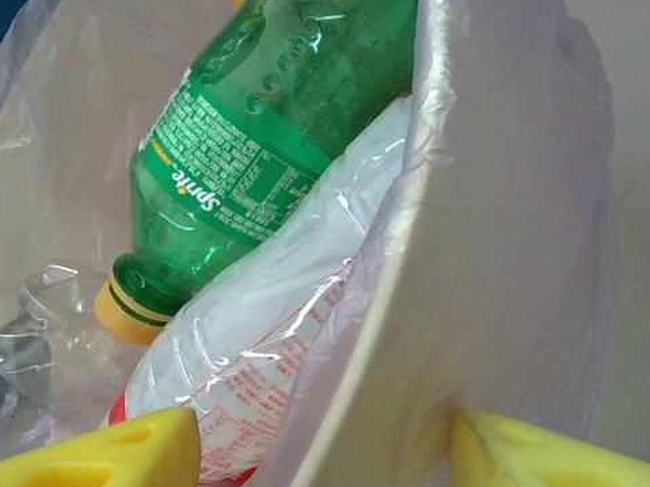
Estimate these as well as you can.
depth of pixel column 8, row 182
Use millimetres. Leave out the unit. 251
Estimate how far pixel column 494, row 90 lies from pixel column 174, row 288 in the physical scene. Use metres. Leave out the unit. 0.118
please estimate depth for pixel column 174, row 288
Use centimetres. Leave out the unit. 16.5
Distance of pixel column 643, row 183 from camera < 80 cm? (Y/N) Y
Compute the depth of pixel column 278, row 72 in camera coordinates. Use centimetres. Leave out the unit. 14.7
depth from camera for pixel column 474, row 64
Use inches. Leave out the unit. 3.0
